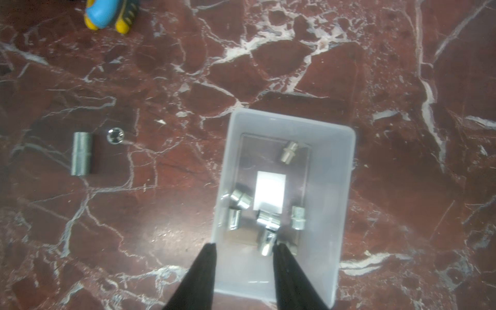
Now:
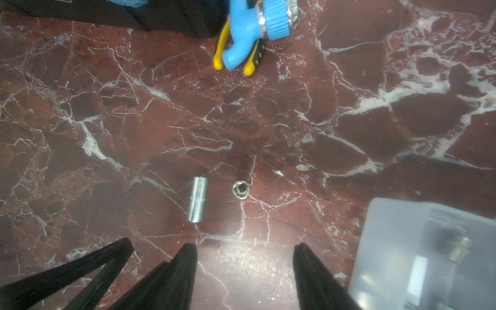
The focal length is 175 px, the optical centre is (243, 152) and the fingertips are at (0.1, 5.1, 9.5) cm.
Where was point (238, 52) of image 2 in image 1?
[103, 8]
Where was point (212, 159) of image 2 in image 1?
[96, 116]
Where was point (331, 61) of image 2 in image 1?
[200, 17]
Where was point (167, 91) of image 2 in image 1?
[44, 55]
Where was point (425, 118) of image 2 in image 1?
[278, 62]
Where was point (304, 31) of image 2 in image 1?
out of view
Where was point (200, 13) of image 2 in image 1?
out of view
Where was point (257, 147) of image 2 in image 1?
[139, 101]
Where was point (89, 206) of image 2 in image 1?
out of view
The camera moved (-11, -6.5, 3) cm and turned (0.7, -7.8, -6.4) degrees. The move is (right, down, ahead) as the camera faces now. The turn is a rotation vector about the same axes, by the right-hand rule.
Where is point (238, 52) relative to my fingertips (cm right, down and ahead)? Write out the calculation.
Match in image 1: (103, 8)
Lens distortion: small
Corrected for the turn = (103, 8) rotated by (-0.7, 7.8, 6.4) degrees = (154, 11)
Disparity in x = 154 - 238 = -84 px
Pixels from centre = 154 - 243 = -89 px
Depth = (focal length · move right - pixels from centre · move ahead) / disparity = (175 · (-11) - (-89) · 3) / (-84) = (-1925 - (-267)) / (-84) = -1658 / (-84) = 19.7 cm
Right of the camera ≈ -0.5 cm
Down from the camera ≈ -10.6 cm
From the fingertips = (right, down, depth) - fingertips = (-0.5, -10.6, 19.7) - (0.1, 5.1, 9.5) = (-0.6, -15.7, 10.2) cm
Between the fingers? no
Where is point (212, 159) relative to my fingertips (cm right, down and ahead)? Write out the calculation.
Match in image 1: (96, 116)
Lens distortion: small
Corrected for the turn = (96, 116) rotated by (-0.7, 7.8, 6.4) degrees = (137, 108)
Disparity in x = 137 - 212 = -75 px
Pixels from centre = 137 - 243 = -106 px
Depth = (focal length · move right - pixels from centre · move ahead) / disparity = (175 · (-11) - (-106) · 3) / (-75) = (-1925 - (-318)) / (-75) = -1607 / (-75) = 21.4 cm
Right of the camera ≈ -3.8 cm
Down from the camera ≈ 0.7 cm
From the fingertips = (right, down, depth) - fingertips = (-3.8, 0.7, 21.4) - (0.1, 5.1, 9.5) = (-3.9, -4.4, 11.9) cm
Between the fingers? no
